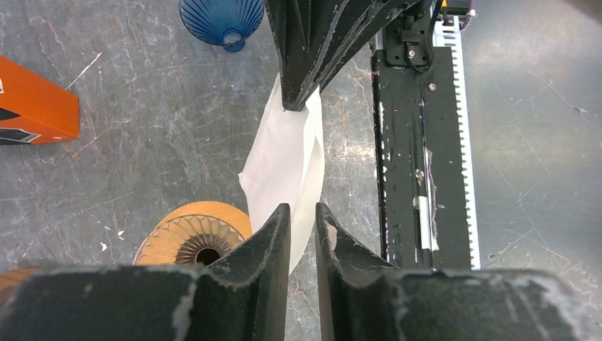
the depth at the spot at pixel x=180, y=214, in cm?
29.7 centimetres
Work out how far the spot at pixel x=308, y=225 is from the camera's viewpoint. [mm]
160 millimetres
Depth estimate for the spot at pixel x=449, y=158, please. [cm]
42.3 centimetres
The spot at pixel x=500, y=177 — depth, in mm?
426 millimetres
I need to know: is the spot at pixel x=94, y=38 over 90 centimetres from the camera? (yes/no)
No
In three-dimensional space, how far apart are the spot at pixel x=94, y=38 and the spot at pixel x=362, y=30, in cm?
42.5 centimetres
